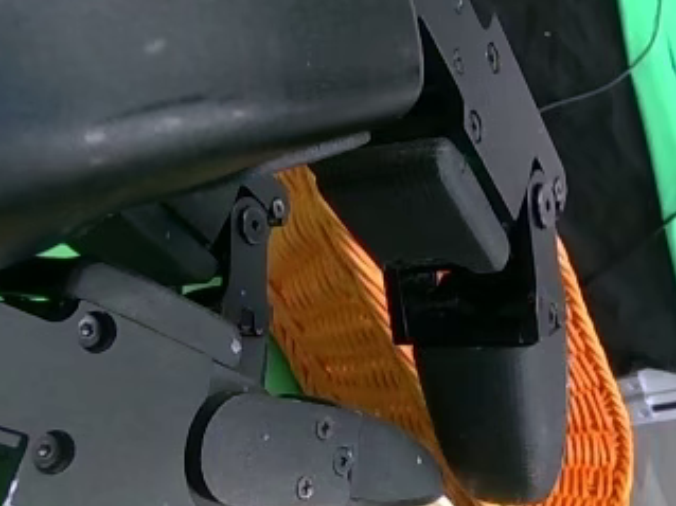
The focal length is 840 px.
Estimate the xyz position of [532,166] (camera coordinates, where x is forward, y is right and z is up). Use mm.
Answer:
(137, 32, 14)

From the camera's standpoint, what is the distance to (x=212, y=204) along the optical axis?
0.420 feet

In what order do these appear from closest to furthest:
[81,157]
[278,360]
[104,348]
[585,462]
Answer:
1. [81,157]
2. [104,348]
3. [278,360]
4. [585,462]

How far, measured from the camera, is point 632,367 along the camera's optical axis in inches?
40.18

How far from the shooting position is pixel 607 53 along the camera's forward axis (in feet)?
2.900

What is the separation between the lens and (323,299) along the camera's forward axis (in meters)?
0.345

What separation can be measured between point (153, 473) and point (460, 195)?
55 mm

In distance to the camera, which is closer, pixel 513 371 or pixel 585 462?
pixel 513 371

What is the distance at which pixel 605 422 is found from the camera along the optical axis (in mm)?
504

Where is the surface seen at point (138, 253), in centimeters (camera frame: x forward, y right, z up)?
(12.2, -2.8, 0.0)

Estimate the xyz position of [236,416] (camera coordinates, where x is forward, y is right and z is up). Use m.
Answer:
(0.103, -0.012, -0.020)

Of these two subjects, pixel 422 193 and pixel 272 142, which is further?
pixel 422 193

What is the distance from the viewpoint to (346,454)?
12.3 centimetres

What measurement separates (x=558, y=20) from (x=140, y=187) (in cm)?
89.6

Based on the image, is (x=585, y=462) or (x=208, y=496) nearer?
(x=208, y=496)

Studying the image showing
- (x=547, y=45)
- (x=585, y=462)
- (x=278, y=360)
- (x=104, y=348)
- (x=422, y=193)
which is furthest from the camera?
(x=547, y=45)

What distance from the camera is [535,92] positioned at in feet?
3.062

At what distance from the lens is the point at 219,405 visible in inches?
3.99

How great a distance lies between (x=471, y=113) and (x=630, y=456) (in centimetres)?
43.6

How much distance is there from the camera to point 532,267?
133mm

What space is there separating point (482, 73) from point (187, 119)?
0.067 metres

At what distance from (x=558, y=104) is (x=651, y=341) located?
12.51 inches

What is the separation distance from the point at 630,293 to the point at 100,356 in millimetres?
969
